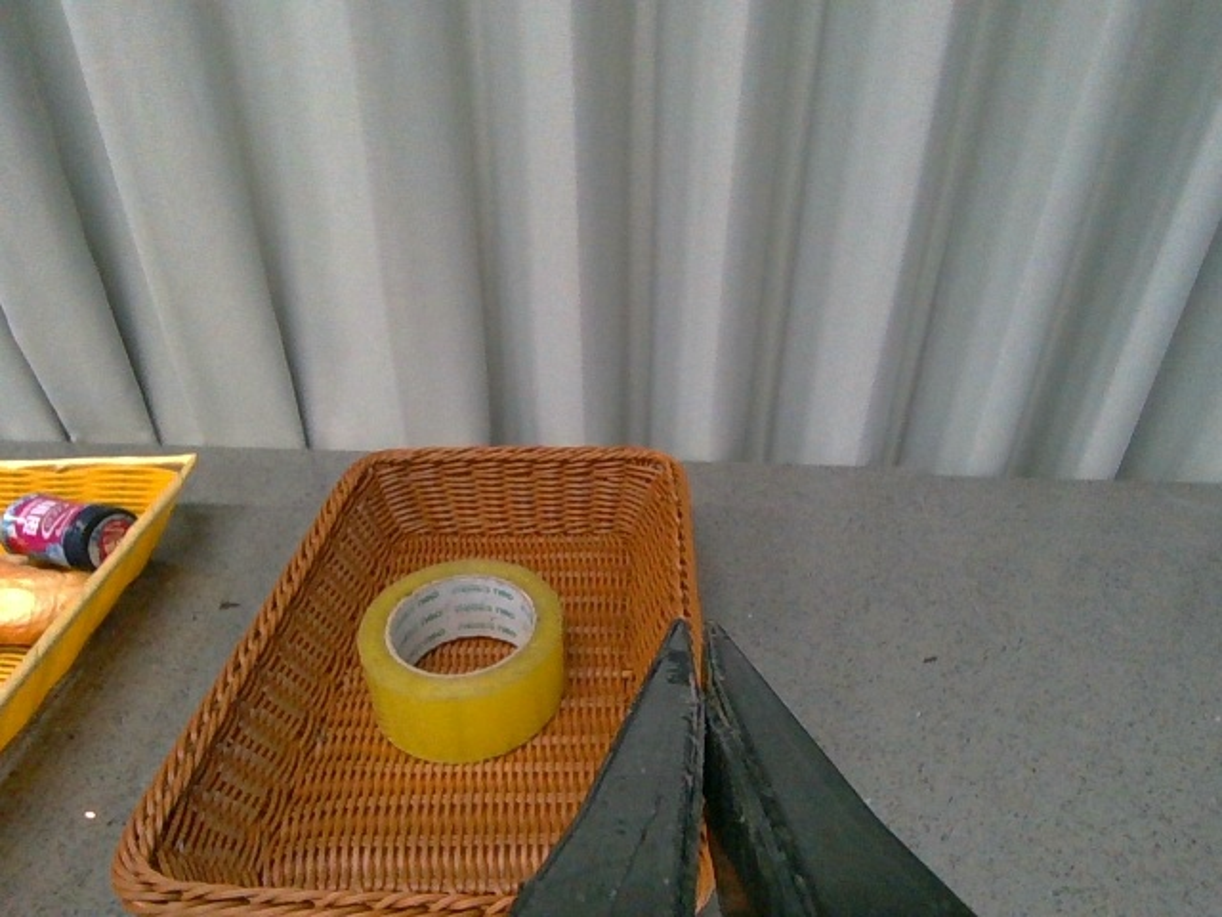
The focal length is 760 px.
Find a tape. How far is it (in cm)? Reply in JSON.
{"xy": [464, 717], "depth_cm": 37.5}
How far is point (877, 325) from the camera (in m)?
0.626
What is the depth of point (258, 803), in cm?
36.5
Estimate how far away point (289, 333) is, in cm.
67.5
